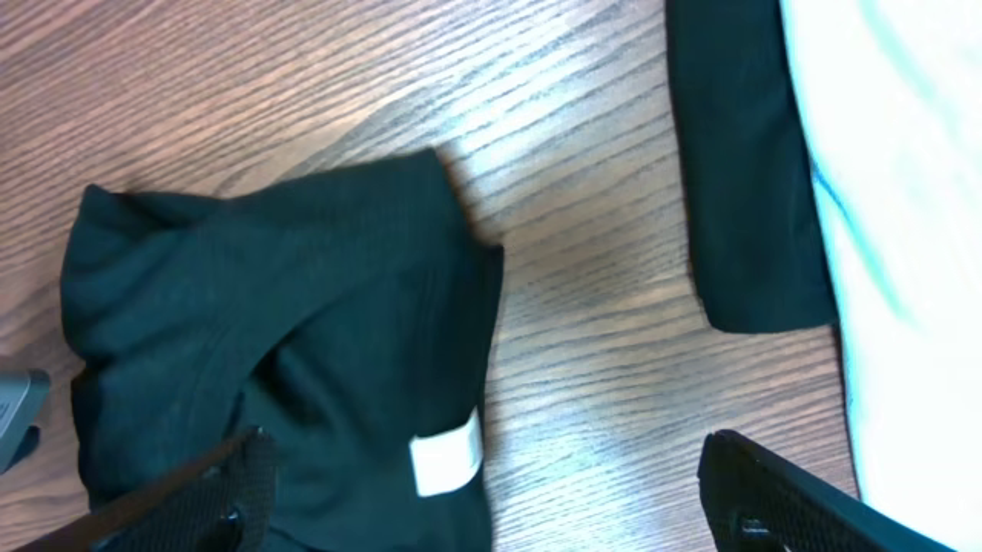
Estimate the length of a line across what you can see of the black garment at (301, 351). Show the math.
Actual size ~ 22.4 cm
Opposite edges: (74, 351), (488, 351)
Apparent size = 488 - 74 = 414 px
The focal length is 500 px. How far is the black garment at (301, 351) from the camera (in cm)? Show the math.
Depth = focal length * actual size / apparent size = 500 * 22.4 / 414 = 27.1 cm
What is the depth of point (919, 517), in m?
0.237
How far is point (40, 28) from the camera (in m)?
0.241
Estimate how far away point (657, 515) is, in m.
0.257
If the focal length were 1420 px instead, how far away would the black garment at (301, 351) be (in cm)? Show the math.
Depth = focal length * actual size / apparent size = 1420 * 22.4 / 414 = 76.8 cm
